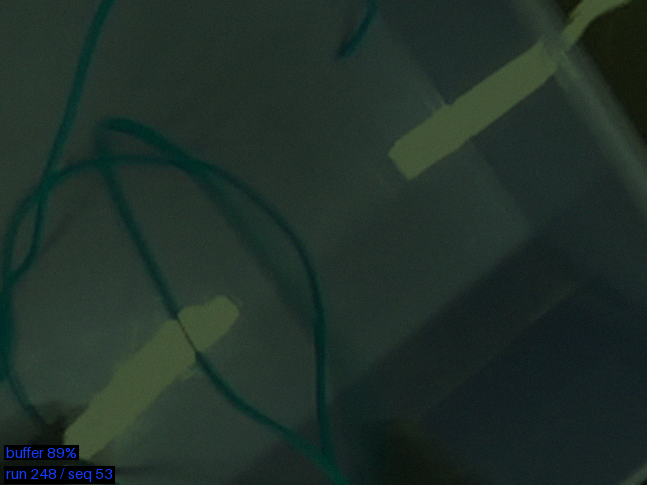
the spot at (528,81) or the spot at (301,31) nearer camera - The spot at (528,81)
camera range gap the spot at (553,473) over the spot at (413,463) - 0.080 meters
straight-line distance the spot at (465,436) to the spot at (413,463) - 0.113 meters
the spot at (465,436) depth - 0.237 meters
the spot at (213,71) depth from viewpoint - 0.225 meters
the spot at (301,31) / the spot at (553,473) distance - 0.113 meters
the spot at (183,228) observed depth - 0.231 meters
